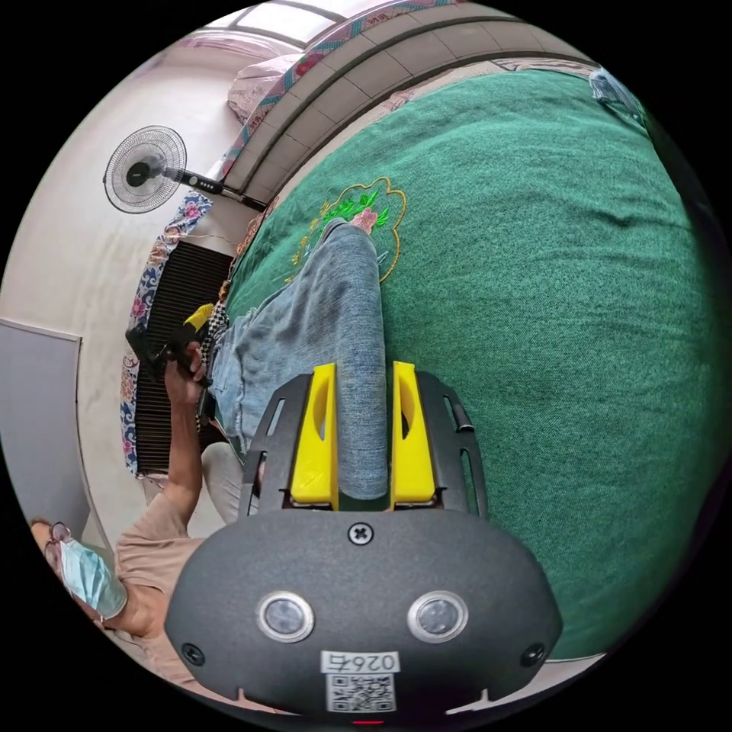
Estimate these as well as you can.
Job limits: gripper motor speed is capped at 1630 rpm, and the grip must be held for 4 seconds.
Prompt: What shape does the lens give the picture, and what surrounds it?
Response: A circular fisheye view surrounded by black

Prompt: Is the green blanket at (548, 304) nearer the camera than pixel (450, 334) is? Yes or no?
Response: yes

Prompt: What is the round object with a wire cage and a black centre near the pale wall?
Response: An electric fan

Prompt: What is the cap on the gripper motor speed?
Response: 1630 rpm

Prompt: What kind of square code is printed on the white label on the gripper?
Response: QR

